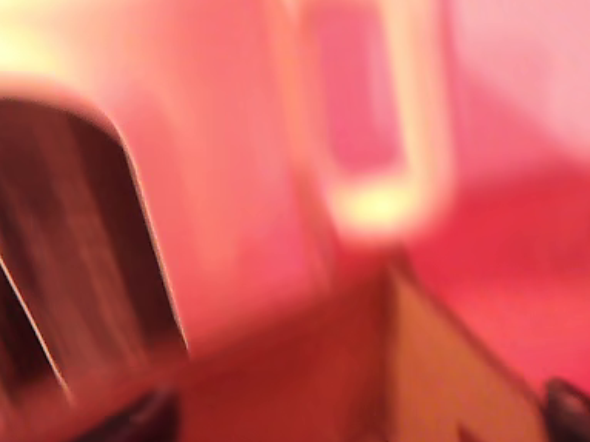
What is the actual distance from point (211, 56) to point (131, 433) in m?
0.19

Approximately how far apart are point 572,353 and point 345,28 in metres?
0.23

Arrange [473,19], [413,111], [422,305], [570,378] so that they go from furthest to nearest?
1. [473,19]
2. [570,378]
3. [413,111]
4. [422,305]

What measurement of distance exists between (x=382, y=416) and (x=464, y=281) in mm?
146

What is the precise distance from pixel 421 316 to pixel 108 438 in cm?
13.5

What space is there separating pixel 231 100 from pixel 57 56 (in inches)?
2.69

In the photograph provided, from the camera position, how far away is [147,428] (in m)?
0.11

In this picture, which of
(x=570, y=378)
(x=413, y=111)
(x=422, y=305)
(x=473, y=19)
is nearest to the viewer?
(x=422, y=305)

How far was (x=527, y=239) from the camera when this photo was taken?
44.6 centimetres

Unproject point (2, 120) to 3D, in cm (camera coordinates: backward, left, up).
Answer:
(-25.5, 10.3, 3.5)

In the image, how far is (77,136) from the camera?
26.5 centimetres

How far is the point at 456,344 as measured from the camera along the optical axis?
207 mm

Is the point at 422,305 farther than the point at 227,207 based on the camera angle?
No

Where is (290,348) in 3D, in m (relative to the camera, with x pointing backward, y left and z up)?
(-0.256, 0.002, -0.048)

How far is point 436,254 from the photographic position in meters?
0.44

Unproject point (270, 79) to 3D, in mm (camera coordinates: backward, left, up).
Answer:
(-295, 10, 59)

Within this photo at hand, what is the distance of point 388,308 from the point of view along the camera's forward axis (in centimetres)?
25.2

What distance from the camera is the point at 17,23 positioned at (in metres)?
0.23

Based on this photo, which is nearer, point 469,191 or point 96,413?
point 96,413

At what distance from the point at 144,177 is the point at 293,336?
0.09 m

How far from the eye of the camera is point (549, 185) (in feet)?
1.58

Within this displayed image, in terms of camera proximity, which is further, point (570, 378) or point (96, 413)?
point (570, 378)

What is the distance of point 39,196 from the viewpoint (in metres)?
0.28
